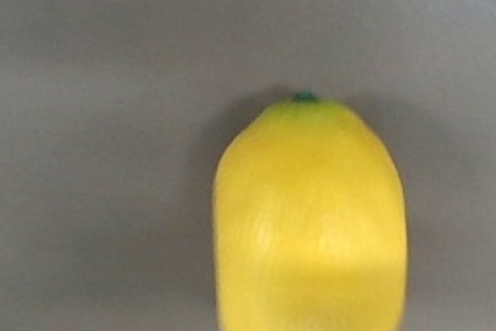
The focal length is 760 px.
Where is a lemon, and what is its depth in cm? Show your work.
Location: (310, 230)
Opposite edges: (214, 239), (405, 239)
Span in pixels = 405 - 214 = 191 px
True span ~ 5.5 cm
Distance = focal length * true span / span in pixels = 760 * 5.5 / 191 = 21.9 cm
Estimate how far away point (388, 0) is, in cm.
23.9
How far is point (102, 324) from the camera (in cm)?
27.1
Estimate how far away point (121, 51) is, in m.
0.246
